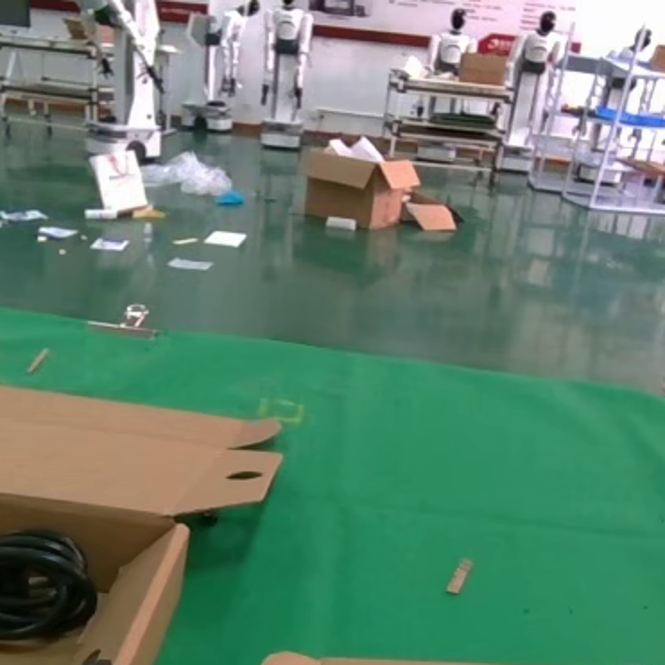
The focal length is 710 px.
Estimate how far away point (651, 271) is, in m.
3.869
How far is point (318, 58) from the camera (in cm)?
554.8
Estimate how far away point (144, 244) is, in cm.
338.5
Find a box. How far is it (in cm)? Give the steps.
Position in the image: (359, 189)
Edges: (307, 185), (403, 196)
Apparent size = √((403 - 307)² + (196 - 185)²) = 97 px
True size ≈ 57.0 cm
Distance from the camera = focal length · true size / apparent size = 710 · 57.0 / 97 = 417.2 cm
